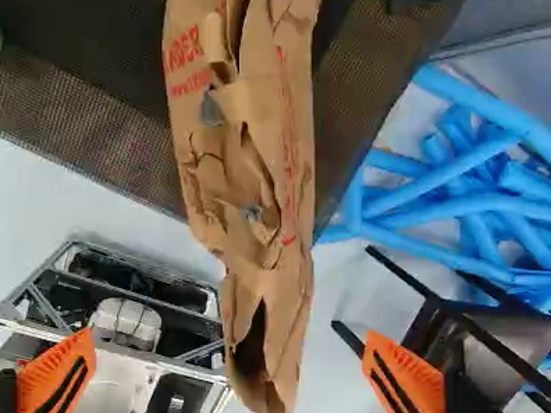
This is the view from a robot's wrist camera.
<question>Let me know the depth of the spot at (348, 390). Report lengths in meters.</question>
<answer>Approx. 1.552 meters.</answer>
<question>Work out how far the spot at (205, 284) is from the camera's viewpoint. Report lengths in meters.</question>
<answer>Approx. 1.133 meters.</answer>
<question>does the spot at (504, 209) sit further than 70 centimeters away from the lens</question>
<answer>Yes.</answer>
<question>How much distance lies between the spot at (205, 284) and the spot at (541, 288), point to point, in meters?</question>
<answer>Approx. 1.202 meters.</answer>
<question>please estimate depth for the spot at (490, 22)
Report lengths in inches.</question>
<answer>Approx. 34.8 inches.</answer>
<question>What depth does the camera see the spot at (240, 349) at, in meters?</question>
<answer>Approx. 0.253 meters.</answer>
